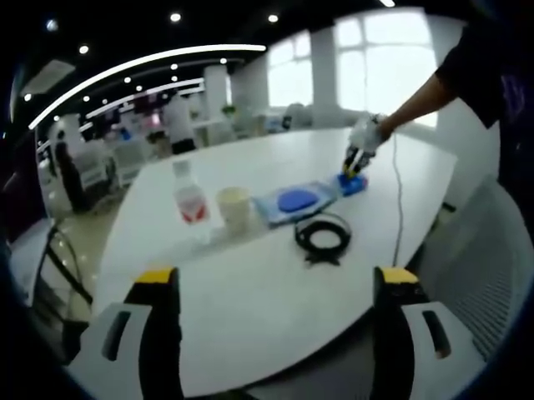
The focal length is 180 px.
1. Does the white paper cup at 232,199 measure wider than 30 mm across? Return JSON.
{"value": true}
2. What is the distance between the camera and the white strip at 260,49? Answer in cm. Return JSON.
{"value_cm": 379.4}
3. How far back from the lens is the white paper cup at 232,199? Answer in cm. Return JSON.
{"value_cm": 34.4}
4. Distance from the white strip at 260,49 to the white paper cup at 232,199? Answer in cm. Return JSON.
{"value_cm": 543.2}
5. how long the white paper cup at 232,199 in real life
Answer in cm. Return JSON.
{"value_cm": 9.9}
